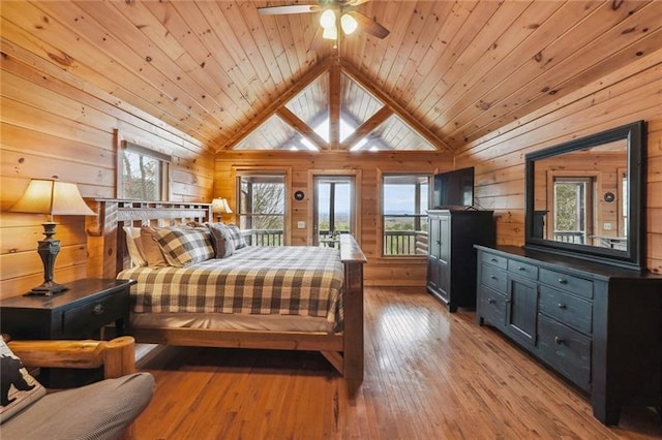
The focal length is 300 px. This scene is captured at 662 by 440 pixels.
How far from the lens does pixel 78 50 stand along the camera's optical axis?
2236 mm

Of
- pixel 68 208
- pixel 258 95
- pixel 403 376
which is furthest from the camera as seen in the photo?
pixel 258 95

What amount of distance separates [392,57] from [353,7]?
1672 millimetres

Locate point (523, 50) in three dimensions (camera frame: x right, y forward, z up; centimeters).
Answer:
(171, 262, 151)

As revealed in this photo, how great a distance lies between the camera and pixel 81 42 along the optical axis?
2197mm

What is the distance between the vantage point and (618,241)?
7.52 ft

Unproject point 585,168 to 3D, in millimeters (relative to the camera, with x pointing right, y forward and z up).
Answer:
(2256, 2619, 453)

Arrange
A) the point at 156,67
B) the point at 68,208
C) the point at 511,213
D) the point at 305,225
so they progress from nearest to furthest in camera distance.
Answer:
the point at 68,208 < the point at 156,67 < the point at 511,213 < the point at 305,225

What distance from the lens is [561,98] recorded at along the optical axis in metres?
2.90

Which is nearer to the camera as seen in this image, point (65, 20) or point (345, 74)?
point (65, 20)

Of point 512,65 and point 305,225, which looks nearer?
point 512,65

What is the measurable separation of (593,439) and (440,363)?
1017 mm

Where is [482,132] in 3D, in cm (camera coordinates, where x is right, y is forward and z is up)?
(221, 432, 128)

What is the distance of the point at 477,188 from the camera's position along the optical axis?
15.1 feet

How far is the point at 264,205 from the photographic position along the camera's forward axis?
550 centimetres

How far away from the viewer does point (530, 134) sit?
338 cm

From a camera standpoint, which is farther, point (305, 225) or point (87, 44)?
point (305, 225)

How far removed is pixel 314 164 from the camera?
17.5 ft

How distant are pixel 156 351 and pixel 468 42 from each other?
4.17 metres

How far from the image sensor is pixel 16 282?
6.63 feet

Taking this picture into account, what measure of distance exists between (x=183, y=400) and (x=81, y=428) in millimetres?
1086

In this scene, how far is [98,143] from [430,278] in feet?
14.9

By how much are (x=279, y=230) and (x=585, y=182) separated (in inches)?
170
